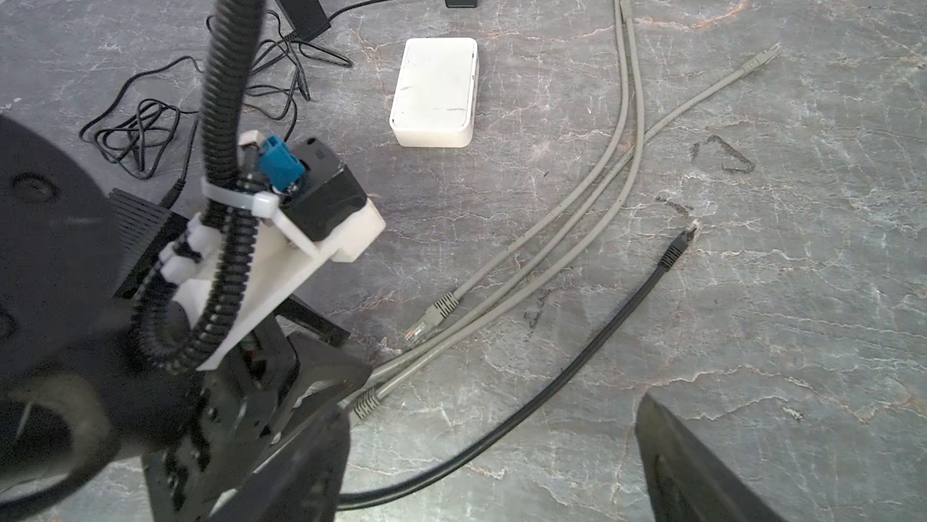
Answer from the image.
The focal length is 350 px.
* **left-right and up-down from the tool axis to the white switch at 435,92 (m):** 0.05 to the left, 0.04 up
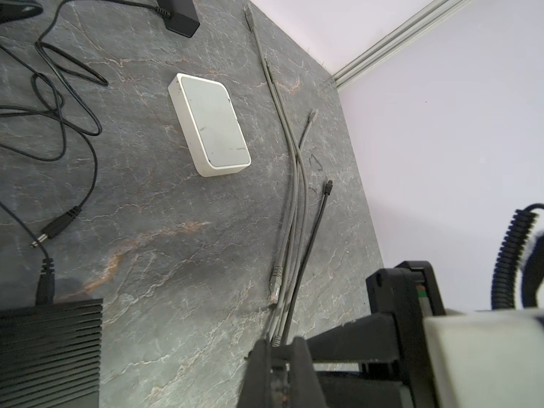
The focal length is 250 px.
* **left-right and up-down from the tool axis to the ribbed black metal switch at 15,359 (m):** 0.13 to the left, 0.03 down
